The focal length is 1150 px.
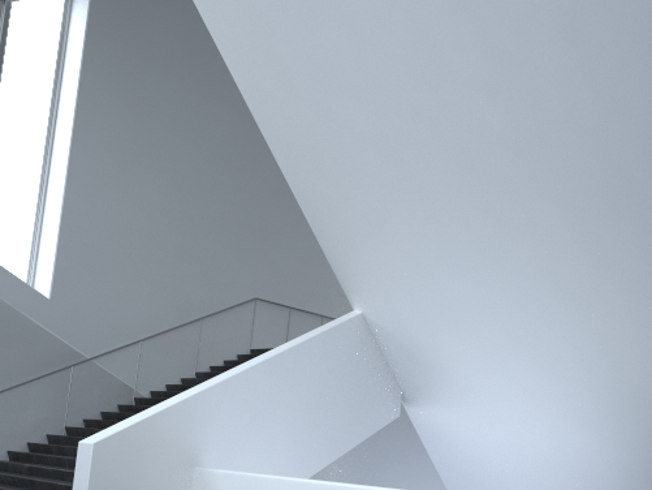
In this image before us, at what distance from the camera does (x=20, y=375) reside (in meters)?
20.3

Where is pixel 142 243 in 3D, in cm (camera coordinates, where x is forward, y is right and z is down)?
(2251, -348, -2)

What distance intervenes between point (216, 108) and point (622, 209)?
14544mm

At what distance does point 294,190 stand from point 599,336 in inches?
222

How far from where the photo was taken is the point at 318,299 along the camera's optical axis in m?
26.5

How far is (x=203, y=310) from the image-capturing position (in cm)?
2368

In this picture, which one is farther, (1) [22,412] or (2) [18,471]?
(1) [22,412]

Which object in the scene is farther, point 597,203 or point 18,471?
point 18,471

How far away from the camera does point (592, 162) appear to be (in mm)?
10665

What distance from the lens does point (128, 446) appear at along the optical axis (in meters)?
13.5

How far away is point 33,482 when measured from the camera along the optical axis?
16.9 metres

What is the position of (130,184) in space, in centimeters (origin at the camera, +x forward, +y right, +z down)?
(2238, -366, -112)

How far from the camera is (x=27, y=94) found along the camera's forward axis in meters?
21.4

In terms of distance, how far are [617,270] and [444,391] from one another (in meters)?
6.64

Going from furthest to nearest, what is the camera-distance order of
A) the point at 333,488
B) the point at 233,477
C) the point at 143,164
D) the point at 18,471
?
the point at 143,164
the point at 18,471
the point at 233,477
the point at 333,488

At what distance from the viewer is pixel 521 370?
15.1 metres

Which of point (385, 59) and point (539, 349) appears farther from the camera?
point (539, 349)

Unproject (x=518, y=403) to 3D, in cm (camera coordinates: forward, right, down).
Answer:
(1589, 269, 221)

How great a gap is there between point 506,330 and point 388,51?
4233mm

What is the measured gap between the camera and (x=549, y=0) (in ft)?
31.6

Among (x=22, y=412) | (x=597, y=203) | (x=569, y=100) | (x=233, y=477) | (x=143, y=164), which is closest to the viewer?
(x=569, y=100)

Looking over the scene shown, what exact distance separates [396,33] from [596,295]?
347 cm

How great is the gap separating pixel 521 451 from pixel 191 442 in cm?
532
